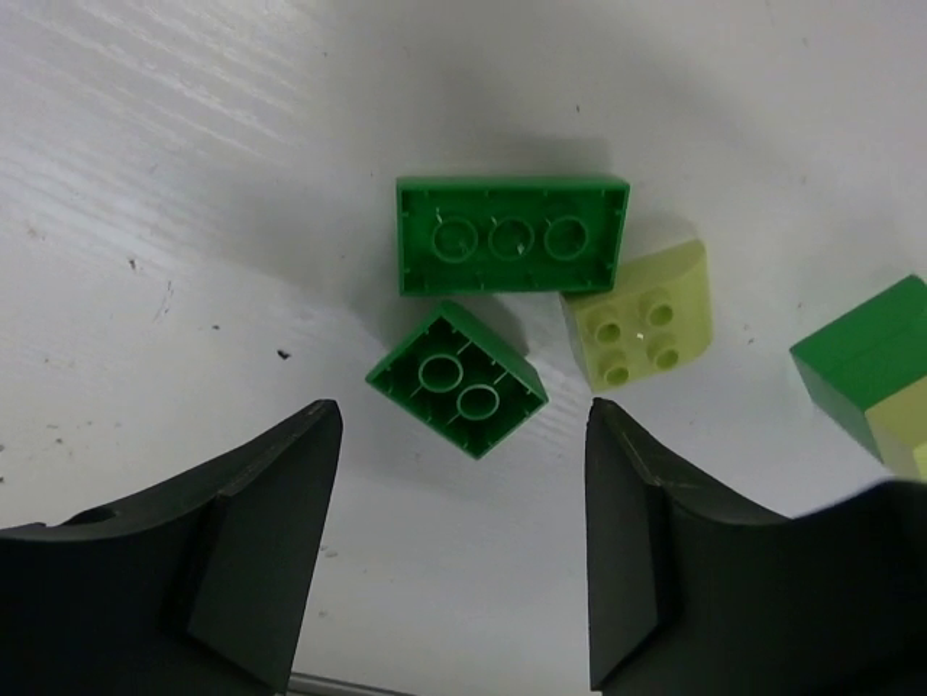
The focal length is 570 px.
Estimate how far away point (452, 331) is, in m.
0.160
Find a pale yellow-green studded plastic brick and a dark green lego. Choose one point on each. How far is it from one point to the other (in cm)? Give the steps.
Pale yellow-green studded plastic brick: pixel (632, 332), depth ≈ 17.0 cm
Dark green lego: pixel (474, 235), depth ≈ 15.6 cm
Difference across the image ≈ 5.4 cm
Depth difference = 17.0 − 15.6 = 1.4 cm
Distance = √(difference across the image² + depth difference²) = √(5.4² + 1.4²) = 5.6 cm
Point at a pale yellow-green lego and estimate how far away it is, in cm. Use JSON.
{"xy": [895, 419], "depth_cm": 16.6}
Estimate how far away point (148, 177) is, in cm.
15.0
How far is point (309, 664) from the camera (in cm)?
26.6
